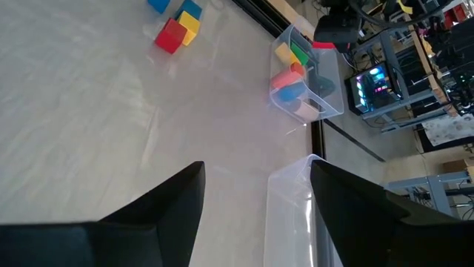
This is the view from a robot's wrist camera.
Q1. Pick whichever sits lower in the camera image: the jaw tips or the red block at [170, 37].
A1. the jaw tips

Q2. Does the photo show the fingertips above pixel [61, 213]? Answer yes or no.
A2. yes

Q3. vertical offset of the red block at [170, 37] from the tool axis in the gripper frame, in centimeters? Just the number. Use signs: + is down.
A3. -6.4

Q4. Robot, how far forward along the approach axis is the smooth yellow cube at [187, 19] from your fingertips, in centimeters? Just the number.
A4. 28.8

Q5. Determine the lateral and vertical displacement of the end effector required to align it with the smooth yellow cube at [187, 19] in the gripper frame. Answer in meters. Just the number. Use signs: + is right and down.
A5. (-0.083, -0.089)

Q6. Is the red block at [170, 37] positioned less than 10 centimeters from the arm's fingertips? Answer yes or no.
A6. no

